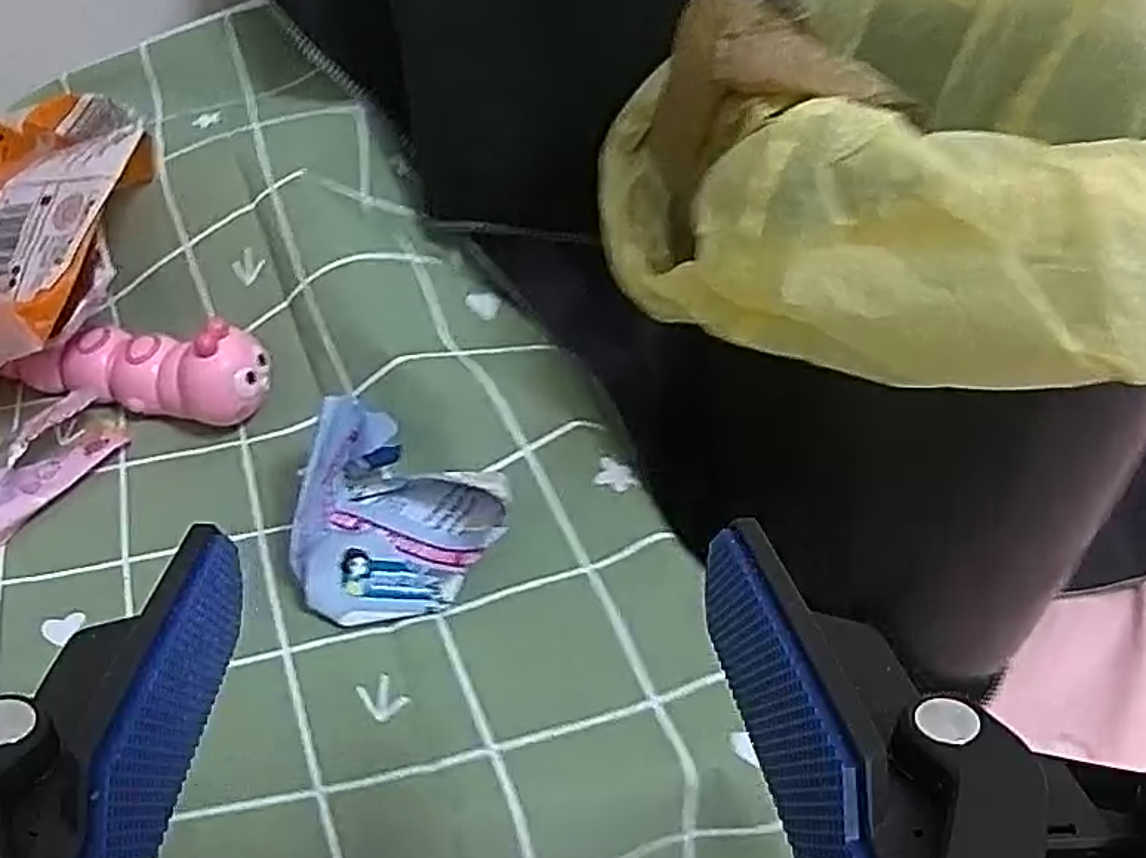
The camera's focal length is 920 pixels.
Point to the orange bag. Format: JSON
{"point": [28, 237]}
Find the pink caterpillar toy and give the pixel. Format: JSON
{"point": [176, 363]}
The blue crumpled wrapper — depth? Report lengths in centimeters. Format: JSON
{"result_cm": 28.0}
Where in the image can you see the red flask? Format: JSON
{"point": null}
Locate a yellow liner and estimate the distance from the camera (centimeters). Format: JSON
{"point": [991, 222], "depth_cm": 19.0}
